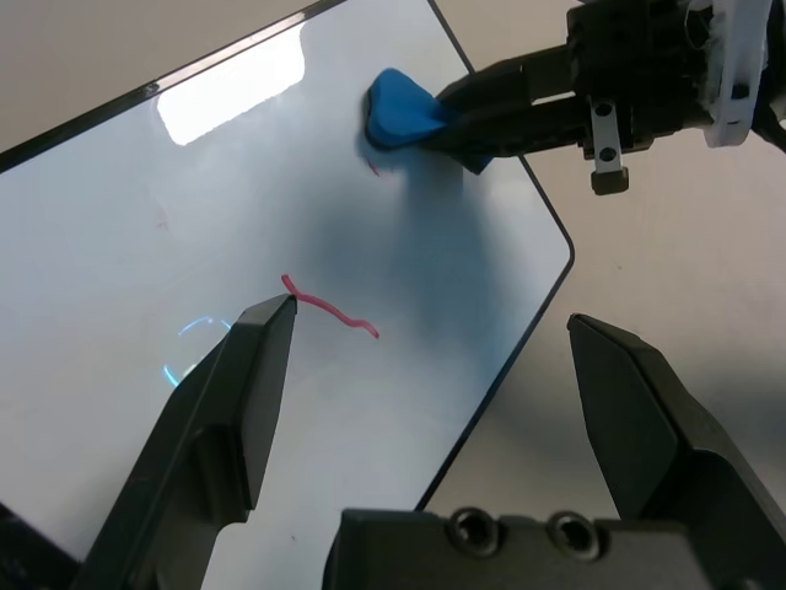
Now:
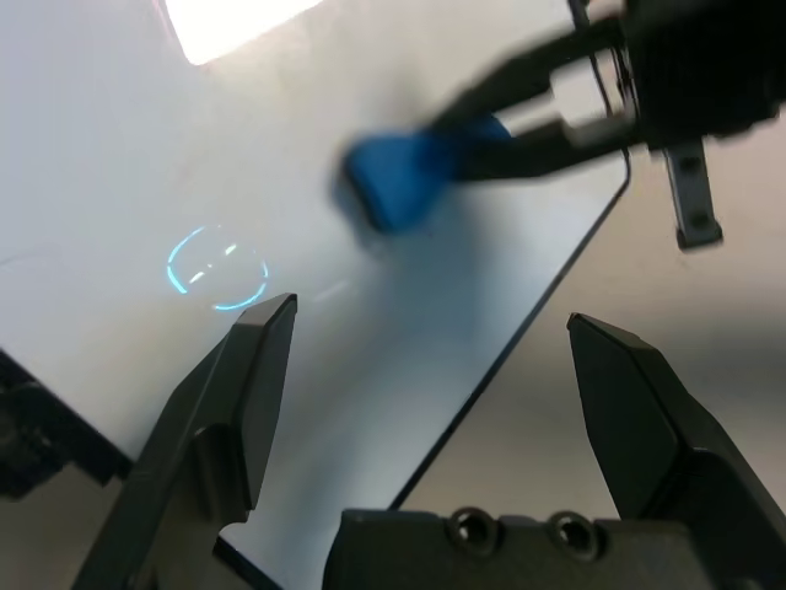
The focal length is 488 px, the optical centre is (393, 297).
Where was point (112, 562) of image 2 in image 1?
on the gripper
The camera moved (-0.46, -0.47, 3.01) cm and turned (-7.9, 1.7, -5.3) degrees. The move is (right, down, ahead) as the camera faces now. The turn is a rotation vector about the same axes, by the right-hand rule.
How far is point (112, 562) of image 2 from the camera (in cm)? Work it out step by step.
In image 1: it moves with the camera, so can't triangulate
Depth ≈ 5.7 cm
